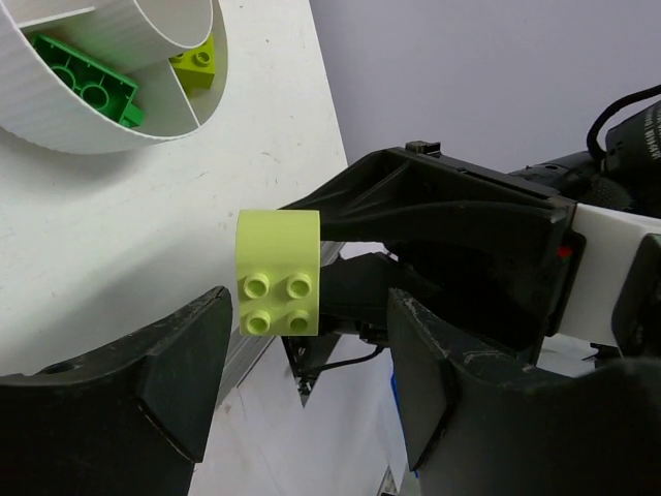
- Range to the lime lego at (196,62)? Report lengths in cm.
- about 25.5cm
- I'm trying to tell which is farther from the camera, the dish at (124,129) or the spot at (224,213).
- the spot at (224,213)
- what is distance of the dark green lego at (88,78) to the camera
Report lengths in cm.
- about 20.7cm
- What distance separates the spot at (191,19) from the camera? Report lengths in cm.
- about 22.7cm
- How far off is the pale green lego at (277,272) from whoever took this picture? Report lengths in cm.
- about 15.3cm
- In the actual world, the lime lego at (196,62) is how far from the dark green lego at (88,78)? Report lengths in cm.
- about 7.1cm
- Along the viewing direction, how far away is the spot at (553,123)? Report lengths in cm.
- about 61.4cm
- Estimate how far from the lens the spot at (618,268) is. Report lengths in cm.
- about 14.4cm
